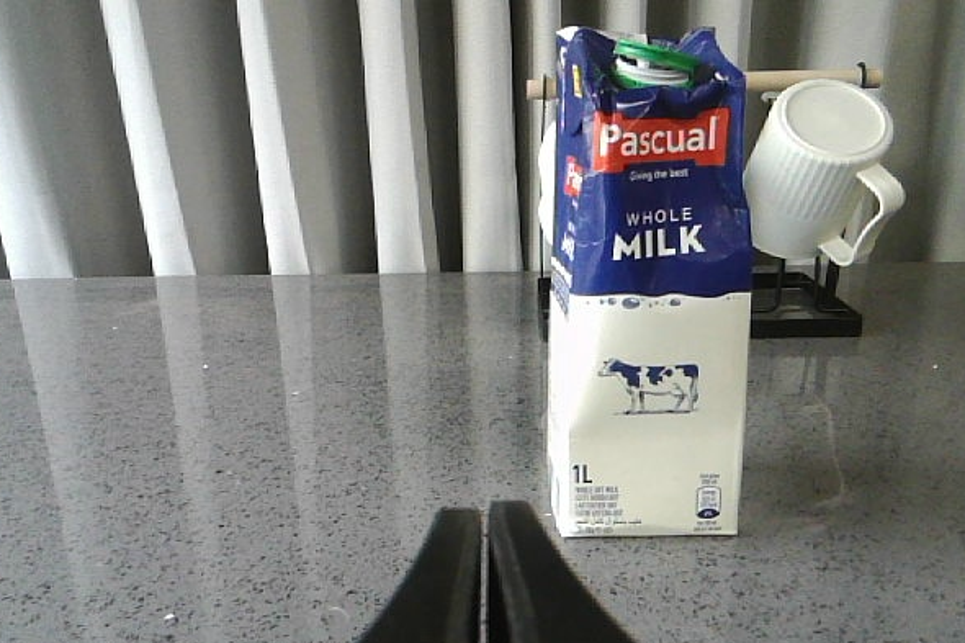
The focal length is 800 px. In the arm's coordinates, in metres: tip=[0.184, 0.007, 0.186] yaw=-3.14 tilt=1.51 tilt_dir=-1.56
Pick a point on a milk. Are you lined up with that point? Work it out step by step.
Milk: pixel (650, 295)
Going straight down, the gripper lands: below the picture
Offset right in the picture ≈ 0.057 m
Offset up in the picture ≈ 0.183 m
Picture right, in the arm's axes = (cos(yaw), sin(yaw)) = (cos(-3.14), sin(-3.14)) = (-1.000, -0.002)
Picture up, in the arm's axes = (-sin(yaw), cos(yaw)) = (0.002, -1.000)
Move = offset right · picture right + offset up · picture up = 0.057 · (-1.000, -0.002) + 0.183 · (0.002, -1.000) = (-0.057, -0.183) m
Goal = tip + move = (0.184, 0.007) + (-0.057, -0.183) = (0.127, -0.176) m
Distance to move = √((-0.057)² + (-0.183)²) = 0.192 m
Lined up (within 0.02 m)? 0.192 ≥ 0.02, so no
